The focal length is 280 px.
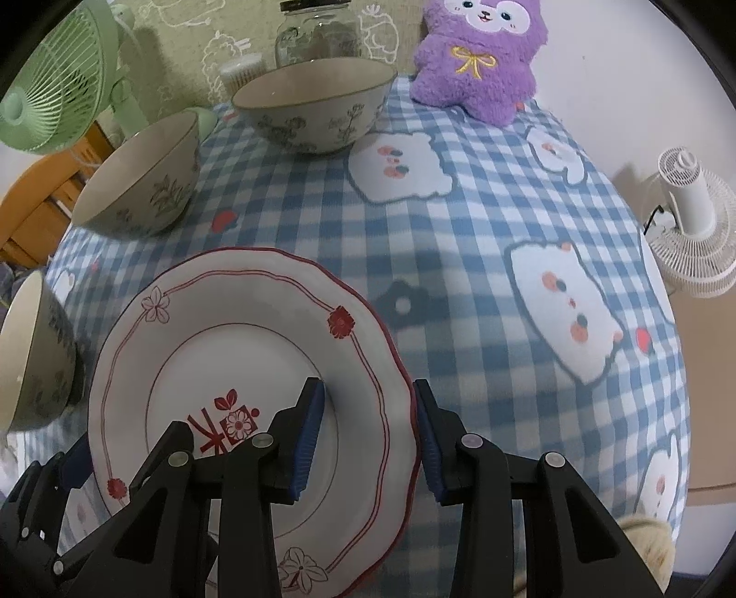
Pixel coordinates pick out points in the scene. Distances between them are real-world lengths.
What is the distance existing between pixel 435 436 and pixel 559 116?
0.519m

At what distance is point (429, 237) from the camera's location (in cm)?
16.8

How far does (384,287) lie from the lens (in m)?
0.155

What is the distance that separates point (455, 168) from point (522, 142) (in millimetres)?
108

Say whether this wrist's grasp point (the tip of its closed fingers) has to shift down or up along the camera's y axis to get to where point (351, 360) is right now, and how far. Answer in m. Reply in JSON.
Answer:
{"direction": "up", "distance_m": 0.019}

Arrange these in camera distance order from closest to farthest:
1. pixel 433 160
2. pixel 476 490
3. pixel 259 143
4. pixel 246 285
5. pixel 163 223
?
pixel 476 490 → pixel 246 285 → pixel 163 223 → pixel 433 160 → pixel 259 143

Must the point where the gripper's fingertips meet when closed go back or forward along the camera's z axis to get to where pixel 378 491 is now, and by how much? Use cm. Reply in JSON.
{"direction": "back", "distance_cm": 4.2}

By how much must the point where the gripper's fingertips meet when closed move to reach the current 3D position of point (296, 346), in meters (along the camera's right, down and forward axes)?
(-0.034, -0.022, 0.001)

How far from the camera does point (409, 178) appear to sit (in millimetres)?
191

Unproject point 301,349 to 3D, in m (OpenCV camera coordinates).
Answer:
(-0.030, 0.015, 0.129)

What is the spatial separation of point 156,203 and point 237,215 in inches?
2.49

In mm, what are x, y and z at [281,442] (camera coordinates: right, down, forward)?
(-25, 38, 77)

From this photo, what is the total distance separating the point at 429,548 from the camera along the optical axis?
10.0 cm

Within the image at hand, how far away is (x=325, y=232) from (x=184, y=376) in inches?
4.78

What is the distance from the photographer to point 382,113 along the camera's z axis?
23.6 cm

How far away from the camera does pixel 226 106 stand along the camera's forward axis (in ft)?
0.914

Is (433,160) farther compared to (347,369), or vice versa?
(433,160)

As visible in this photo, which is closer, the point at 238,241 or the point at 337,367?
the point at 337,367

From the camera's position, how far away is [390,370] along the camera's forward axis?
0.342 ft

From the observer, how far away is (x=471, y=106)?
223 millimetres

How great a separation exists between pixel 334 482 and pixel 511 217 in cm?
19.6

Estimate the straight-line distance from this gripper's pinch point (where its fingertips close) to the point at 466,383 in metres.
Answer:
0.049

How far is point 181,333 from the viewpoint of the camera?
132 mm

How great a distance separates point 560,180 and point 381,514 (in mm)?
285

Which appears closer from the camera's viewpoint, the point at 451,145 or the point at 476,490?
the point at 476,490

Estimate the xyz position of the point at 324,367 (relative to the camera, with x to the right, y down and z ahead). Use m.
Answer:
(-0.018, 0.022, 0.121)

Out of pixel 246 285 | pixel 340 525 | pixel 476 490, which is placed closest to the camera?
pixel 476 490
